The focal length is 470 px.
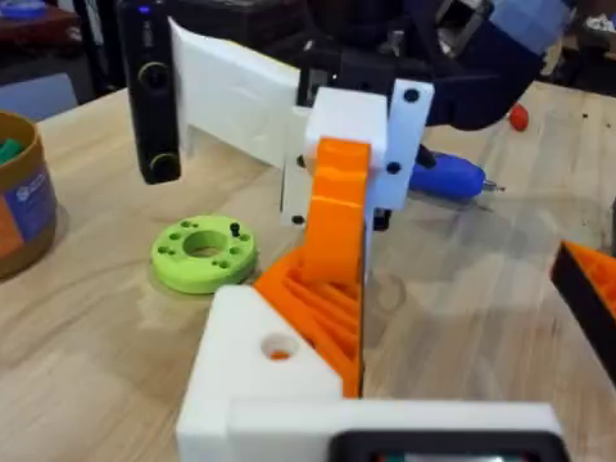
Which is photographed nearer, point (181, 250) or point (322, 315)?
point (322, 315)

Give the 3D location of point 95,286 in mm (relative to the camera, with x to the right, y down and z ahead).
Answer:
(-174, 46, 397)

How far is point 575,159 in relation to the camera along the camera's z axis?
61.4 cm

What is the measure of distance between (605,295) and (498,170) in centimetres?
48.1

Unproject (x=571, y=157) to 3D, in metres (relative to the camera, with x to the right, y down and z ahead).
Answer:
(0.363, -0.102, 0.621)

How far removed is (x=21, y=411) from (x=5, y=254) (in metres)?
0.137

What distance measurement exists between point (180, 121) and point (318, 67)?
11.9 centimetres

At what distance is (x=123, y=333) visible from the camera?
0.360 meters

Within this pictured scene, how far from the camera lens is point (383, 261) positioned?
43.3 centimetres

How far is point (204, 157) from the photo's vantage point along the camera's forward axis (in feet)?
1.898

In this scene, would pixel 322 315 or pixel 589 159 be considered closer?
pixel 322 315

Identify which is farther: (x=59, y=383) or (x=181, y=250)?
(x=181, y=250)

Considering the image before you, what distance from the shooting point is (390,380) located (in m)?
0.330

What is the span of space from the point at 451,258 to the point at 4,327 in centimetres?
37.2

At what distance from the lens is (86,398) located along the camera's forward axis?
31.5 cm

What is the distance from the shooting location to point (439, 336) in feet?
1.189

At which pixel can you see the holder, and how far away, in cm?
[202, 267], 38.9 cm

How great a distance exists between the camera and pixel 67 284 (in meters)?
0.399
